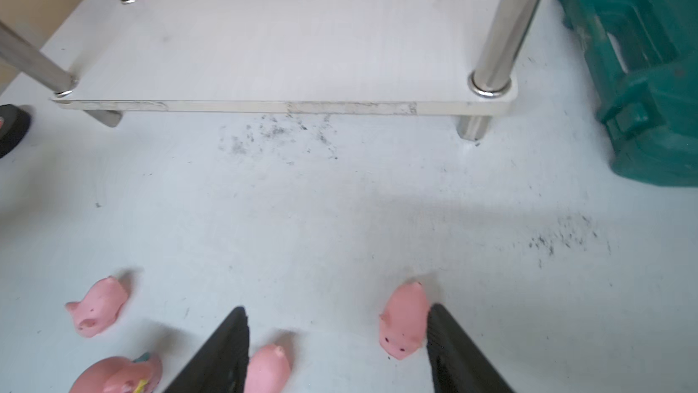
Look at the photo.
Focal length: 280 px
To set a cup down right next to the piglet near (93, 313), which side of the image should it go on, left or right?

left

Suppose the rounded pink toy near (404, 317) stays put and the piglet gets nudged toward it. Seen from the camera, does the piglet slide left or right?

right

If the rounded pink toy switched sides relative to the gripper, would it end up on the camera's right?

no

